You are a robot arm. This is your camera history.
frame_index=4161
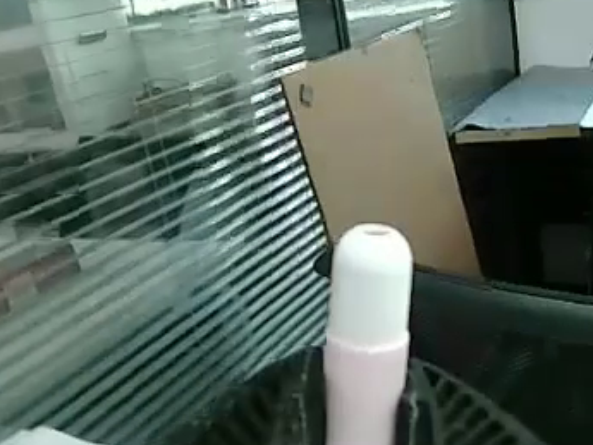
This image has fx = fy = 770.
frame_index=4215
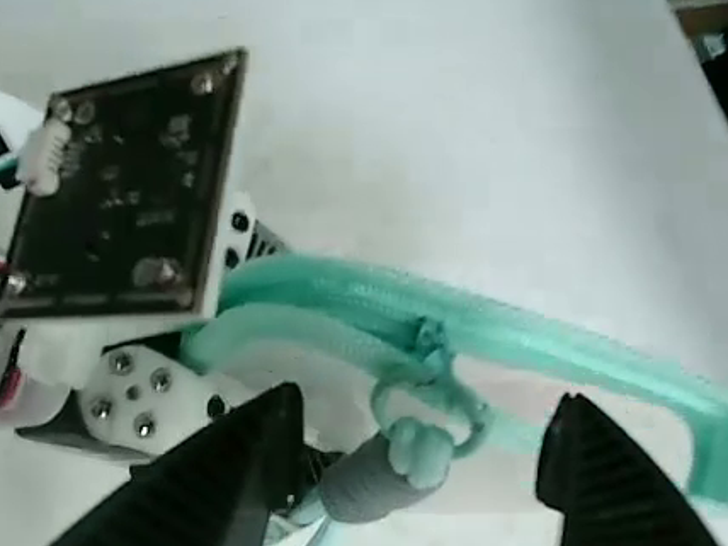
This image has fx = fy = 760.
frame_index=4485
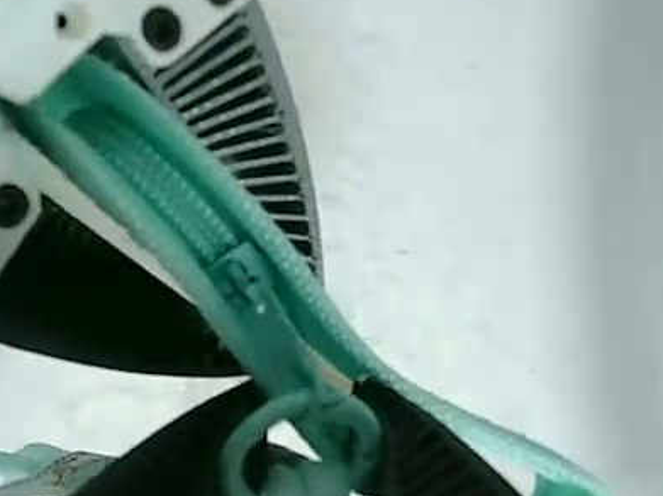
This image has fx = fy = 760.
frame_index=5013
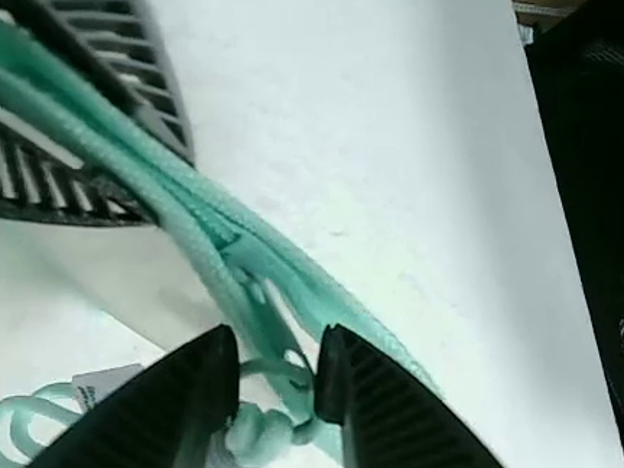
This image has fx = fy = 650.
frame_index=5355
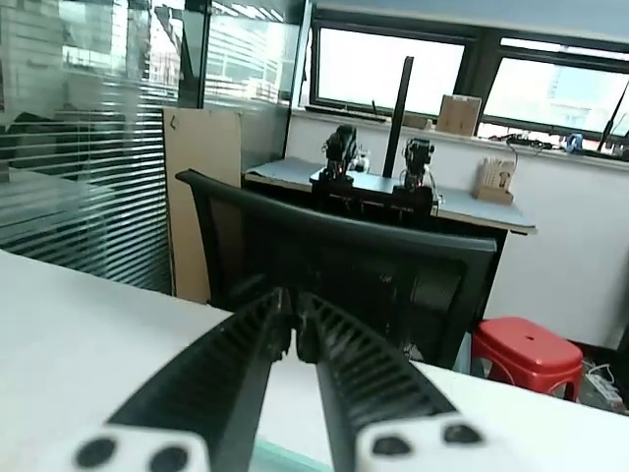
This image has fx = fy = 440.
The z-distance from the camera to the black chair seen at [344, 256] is 72cm.
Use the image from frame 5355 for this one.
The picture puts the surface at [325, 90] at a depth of 265cm.
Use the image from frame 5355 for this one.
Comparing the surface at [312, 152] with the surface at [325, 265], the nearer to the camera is the surface at [325, 265].
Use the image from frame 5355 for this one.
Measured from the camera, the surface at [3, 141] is 102cm away.
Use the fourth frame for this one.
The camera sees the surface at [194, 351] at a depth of 13cm.
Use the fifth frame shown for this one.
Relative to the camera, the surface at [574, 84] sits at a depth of 235cm.
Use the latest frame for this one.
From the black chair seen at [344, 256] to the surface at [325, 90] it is 213cm.
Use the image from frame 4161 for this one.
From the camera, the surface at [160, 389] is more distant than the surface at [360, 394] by 87cm.
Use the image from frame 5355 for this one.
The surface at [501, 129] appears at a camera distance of 247cm.
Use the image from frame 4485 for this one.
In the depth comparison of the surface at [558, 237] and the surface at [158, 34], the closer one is the surface at [158, 34].
